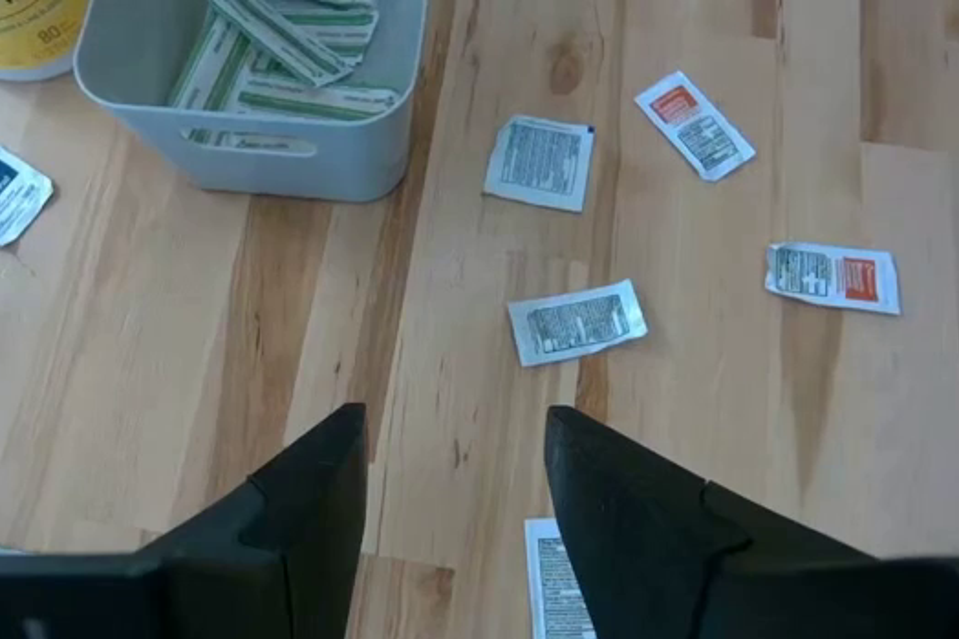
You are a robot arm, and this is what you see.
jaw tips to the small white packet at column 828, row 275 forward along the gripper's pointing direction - 18.4 cm
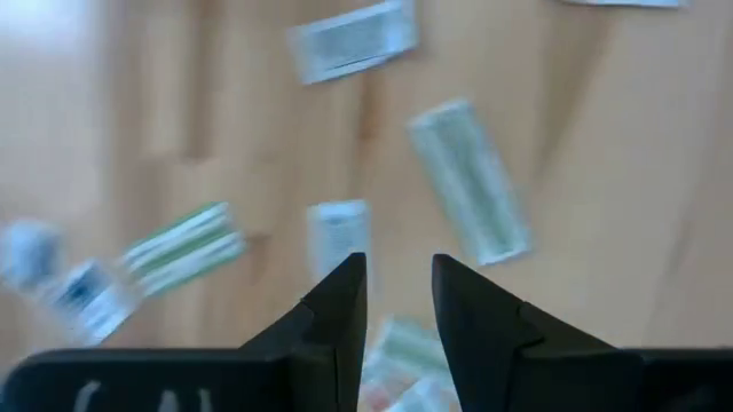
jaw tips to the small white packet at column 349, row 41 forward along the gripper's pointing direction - 12.1 cm
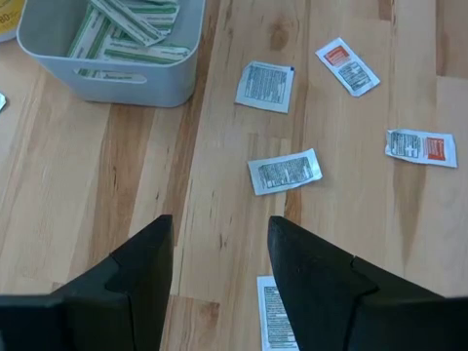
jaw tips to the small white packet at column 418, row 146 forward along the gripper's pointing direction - 18.4 cm
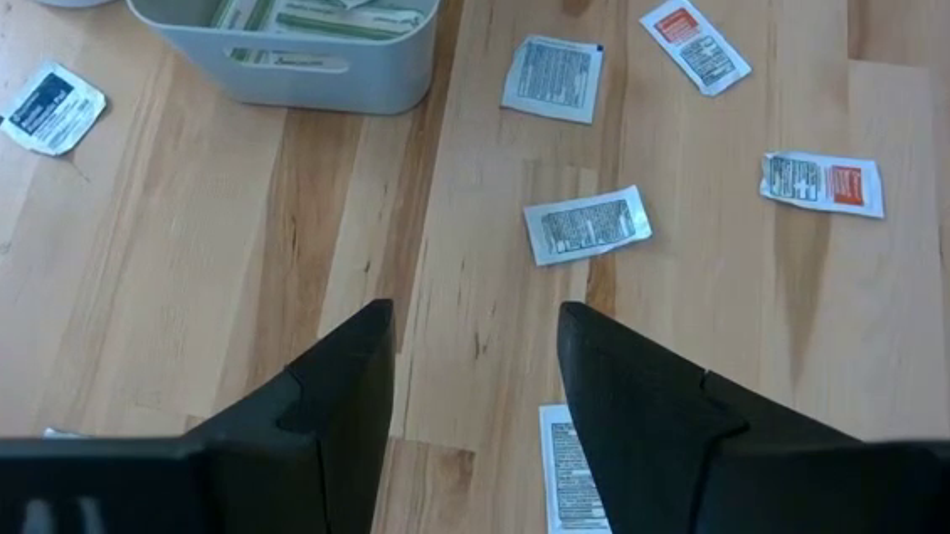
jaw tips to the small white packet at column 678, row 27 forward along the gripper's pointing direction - 23.9 cm
